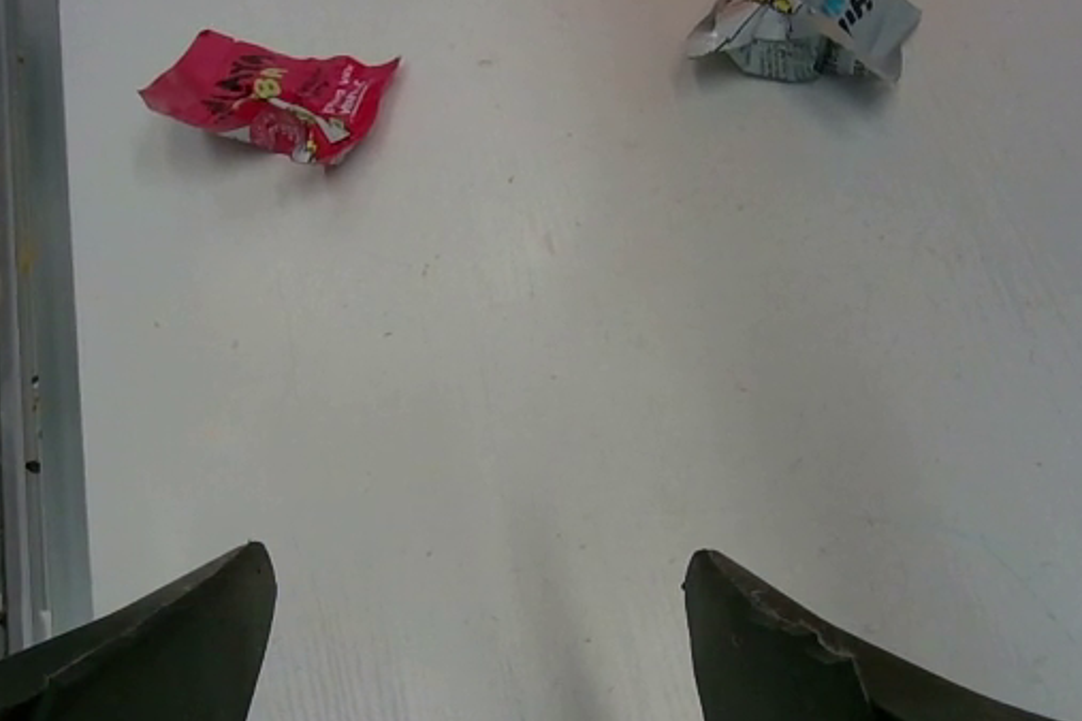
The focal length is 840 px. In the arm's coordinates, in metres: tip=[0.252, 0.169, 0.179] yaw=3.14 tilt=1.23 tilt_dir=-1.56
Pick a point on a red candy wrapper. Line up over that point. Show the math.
Red candy wrapper: pixel (310, 111)
Spot straight below the gripper: (519, 673)
Error right in the picture ≈ -0.092 m
Error up in the picture ≈ 0.242 m
Picture right, in the arm's axes = (cos(yaw), sin(yaw)) = (cos(3.14), sin(3.14)) = (-1.000, 0.002)
Picture up, in the arm's axes = (-sin(yaw), cos(yaw)) = (-0.002, -1.000)
Move = error right · picture right + error up · picture up = -0.092 · (-1.000, 0.002) + 0.242 · (-0.002, -1.000) = (0.092, -0.242) m
Target = tip + move = (0.252, 0.169) + (0.092, -0.242) = (0.344, -0.073) m
Length of the move = √(0.092² + (-0.242)²) = 0.259 m
Lined up to begin with (within 0.02 m)? 0.259 ≥ 0.02, so no
